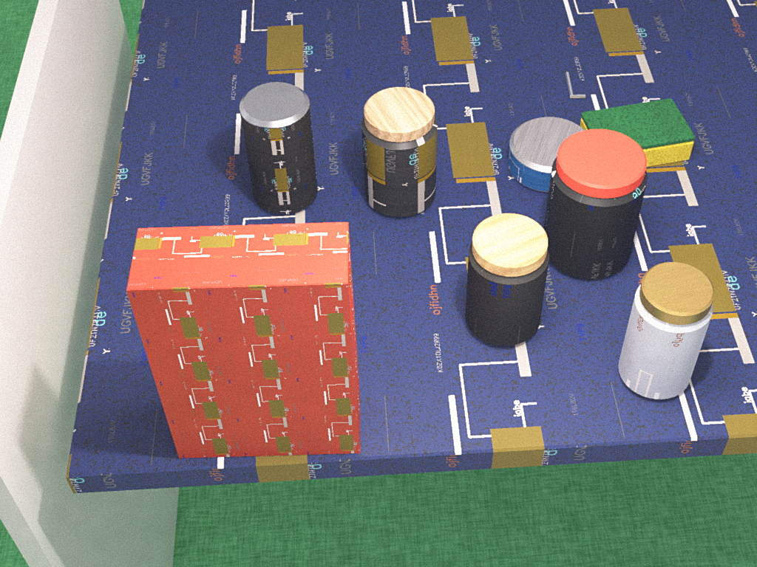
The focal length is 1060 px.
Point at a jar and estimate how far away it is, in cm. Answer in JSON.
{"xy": [399, 151], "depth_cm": 98.5}
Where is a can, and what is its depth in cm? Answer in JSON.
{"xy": [279, 147], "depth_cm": 99.1}
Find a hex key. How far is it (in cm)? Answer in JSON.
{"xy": [571, 90], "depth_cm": 117.6}
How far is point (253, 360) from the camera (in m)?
0.779
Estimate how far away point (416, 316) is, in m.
0.974
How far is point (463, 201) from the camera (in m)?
1.071
